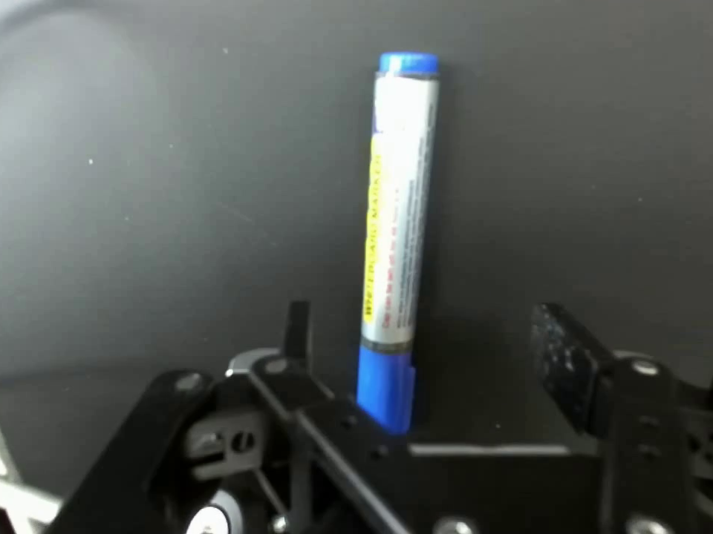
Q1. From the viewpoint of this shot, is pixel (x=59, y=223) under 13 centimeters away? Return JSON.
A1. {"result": false}

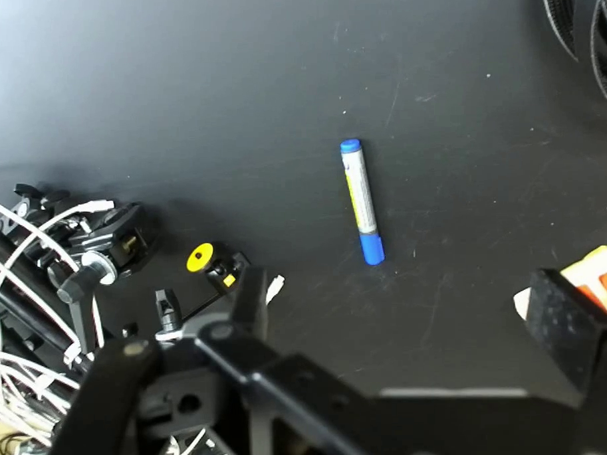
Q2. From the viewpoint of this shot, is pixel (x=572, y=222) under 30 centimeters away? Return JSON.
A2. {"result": false}

